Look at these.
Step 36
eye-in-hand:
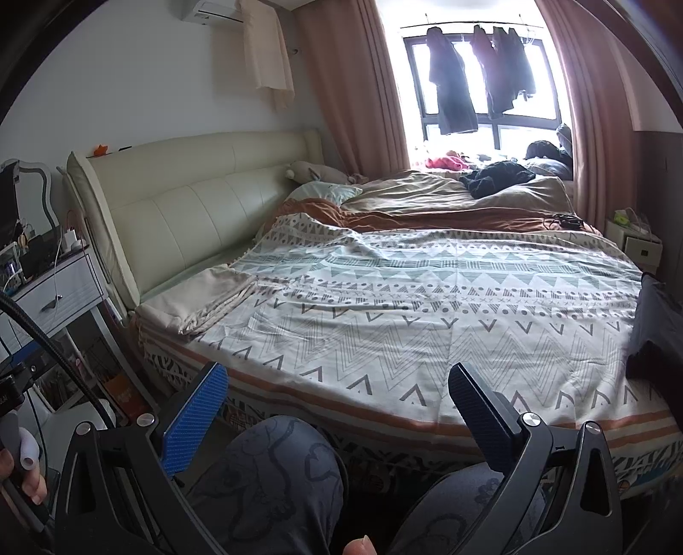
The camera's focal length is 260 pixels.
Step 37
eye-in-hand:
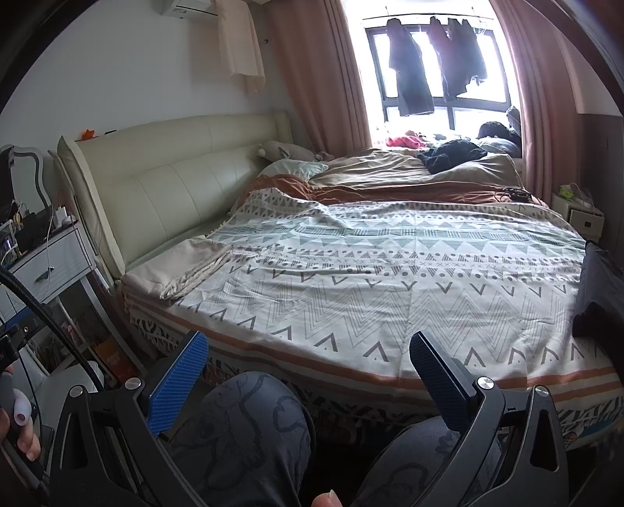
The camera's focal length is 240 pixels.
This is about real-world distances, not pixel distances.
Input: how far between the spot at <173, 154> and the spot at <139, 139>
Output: 0.2m
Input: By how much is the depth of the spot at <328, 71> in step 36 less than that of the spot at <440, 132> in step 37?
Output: 0.6m
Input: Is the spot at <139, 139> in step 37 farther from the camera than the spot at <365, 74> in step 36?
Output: No
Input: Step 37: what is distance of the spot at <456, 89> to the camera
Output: 1.4m
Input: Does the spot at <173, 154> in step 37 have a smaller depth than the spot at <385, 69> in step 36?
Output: Yes
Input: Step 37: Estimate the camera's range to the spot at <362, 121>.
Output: 1.6m
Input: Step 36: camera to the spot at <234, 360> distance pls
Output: 0.4m
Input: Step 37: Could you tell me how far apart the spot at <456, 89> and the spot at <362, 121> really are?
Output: 1.0m
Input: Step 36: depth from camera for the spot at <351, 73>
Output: 1.5m
